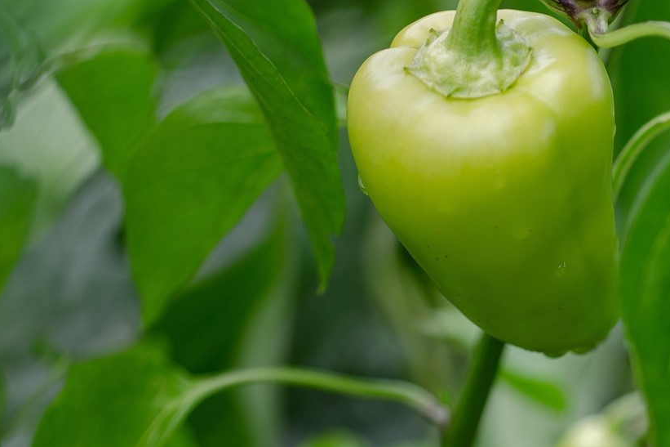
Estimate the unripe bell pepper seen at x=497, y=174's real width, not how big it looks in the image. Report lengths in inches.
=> 2.3 inches
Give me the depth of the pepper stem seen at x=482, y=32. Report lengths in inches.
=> 14.4 inches
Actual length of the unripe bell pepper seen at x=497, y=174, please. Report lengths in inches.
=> 3.4 inches
